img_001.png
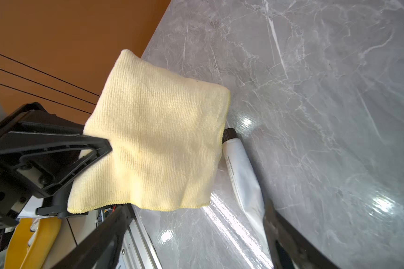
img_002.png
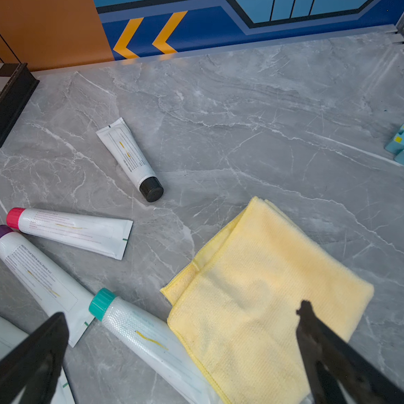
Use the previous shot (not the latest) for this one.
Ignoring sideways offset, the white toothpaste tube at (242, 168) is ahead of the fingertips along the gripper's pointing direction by 0.12 m.
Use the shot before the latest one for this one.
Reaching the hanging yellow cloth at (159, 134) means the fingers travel 0.04 m to the left, 0.00 m up and 0.09 m forward.
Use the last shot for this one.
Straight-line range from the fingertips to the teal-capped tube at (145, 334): 0.17 m.
